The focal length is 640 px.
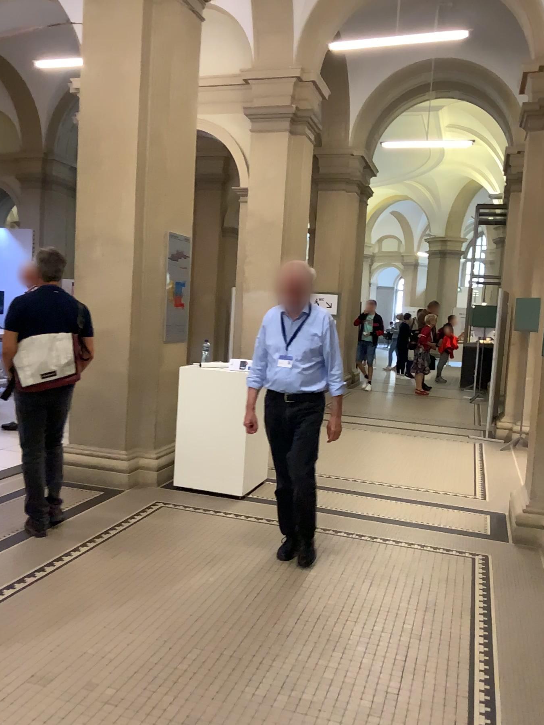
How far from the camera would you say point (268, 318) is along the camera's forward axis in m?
3.93

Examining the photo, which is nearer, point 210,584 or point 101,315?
point 210,584

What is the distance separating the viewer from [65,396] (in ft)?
13.3

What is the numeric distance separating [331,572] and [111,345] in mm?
2433

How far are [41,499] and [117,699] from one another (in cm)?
198

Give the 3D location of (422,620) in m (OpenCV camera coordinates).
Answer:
(0.74, 1.27, 3.17)

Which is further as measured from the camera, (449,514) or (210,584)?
(449,514)

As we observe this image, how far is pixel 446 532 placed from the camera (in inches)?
177

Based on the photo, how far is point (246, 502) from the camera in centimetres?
491

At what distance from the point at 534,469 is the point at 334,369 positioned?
5.89 feet

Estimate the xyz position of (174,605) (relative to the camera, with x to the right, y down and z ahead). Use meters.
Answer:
(-0.48, 1.20, 3.19)

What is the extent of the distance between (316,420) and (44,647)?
183 centimetres

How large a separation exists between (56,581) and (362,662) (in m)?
1.66

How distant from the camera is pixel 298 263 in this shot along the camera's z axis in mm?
3718

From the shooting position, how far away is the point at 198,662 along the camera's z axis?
8.84ft

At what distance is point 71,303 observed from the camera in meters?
4.02

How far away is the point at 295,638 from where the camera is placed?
2936mm

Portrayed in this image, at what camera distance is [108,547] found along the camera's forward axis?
390 cm

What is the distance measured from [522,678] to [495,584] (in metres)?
0.96

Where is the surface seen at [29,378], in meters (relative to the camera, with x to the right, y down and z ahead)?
(-1.46, 0.10, 3.88)
